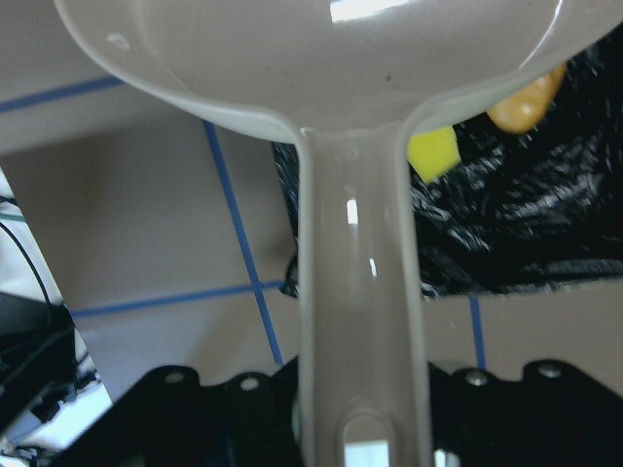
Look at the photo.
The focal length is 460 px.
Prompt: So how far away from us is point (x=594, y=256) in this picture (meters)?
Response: 0.383 meters

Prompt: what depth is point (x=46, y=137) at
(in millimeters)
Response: 462 millimeters

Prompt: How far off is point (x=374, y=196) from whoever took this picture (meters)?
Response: 0.132 meters

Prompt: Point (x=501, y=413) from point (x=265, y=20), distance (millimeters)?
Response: 187 millimeters

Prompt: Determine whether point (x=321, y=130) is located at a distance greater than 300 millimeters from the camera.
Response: no

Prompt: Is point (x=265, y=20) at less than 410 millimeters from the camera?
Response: yes

